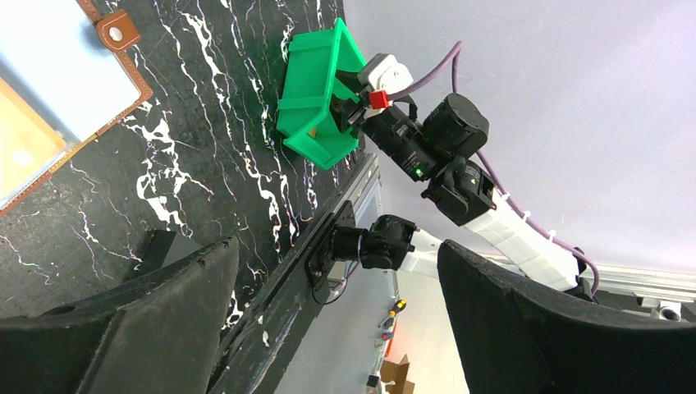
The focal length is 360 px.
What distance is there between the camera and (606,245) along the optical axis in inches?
30.86

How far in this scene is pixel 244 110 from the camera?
427 millimetres

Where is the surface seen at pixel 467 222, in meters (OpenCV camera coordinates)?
(0.172, 0.029, 0.485)

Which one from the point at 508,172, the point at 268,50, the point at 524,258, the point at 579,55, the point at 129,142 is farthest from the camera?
the point at 508,172

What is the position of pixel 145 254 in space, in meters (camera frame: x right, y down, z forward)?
(-0.174, 0.048, 0.312)

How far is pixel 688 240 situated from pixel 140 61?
0.993 meters

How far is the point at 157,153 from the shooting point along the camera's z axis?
319 millimetres

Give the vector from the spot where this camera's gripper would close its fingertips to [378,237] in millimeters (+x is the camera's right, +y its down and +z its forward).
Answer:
(64, 44, 445)

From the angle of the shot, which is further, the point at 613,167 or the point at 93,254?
the point at 613,167

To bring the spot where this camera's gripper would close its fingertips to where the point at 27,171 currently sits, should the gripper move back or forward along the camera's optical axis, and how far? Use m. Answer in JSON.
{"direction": "forward", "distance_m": 0.073}

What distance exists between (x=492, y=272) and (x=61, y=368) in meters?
0.099

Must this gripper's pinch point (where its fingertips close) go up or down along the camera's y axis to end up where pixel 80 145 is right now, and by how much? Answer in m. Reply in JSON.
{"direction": "up", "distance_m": 0.057}

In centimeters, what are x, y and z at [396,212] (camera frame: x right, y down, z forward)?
(14.9, 3.1, 95.7)

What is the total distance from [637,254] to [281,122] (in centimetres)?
81.9

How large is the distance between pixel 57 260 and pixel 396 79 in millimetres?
352

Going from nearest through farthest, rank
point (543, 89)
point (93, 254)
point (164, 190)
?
point (93, 254) < point (164, 190) < point (543, 89)

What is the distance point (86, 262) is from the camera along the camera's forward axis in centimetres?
26.7

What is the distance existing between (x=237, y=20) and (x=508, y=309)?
0.429 metres

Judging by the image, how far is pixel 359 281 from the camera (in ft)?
2.698

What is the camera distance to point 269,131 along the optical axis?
0.474 meters

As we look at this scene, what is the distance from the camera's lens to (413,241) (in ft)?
1.950

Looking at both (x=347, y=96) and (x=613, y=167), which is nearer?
(x=347, y=96)

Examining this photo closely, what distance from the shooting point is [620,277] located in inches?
31.20

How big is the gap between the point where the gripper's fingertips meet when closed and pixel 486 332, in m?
0.069

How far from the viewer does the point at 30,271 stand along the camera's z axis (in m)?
0.234

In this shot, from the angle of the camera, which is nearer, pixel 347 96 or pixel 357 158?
pixel 347 96

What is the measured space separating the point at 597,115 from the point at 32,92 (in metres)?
0.794
